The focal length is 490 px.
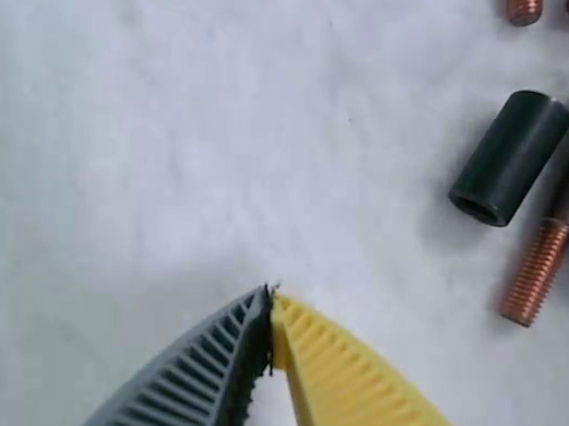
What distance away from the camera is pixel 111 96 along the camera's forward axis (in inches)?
6.21

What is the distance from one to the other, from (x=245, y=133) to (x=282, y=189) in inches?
0.82

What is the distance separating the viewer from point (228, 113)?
154 mm

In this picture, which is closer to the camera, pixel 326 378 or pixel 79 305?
pixel 326 378

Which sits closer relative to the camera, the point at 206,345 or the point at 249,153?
the point at 206,345

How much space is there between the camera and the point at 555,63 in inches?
5.79

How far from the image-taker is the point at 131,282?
0.15 m

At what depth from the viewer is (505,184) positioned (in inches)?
5.06

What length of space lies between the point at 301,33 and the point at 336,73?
0.057 feet

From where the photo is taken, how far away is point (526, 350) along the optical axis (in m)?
0.13

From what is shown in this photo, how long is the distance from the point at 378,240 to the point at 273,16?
7.8cm

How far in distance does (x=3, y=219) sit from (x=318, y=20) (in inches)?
4.50

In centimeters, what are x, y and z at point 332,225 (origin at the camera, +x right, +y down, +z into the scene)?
(1.4, 0.4, 14.5)

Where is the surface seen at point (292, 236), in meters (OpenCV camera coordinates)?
(0.002, 0.007, 0.145)

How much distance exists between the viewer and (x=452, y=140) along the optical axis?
146 millimetres

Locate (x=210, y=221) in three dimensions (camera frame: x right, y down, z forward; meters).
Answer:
(-0.022, 0.002, 0.148)

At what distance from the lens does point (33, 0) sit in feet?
0.55

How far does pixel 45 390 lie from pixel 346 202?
103 mm

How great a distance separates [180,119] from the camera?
15.5 cm

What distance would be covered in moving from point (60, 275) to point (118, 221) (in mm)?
23

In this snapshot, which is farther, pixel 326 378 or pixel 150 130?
pixel 150 130
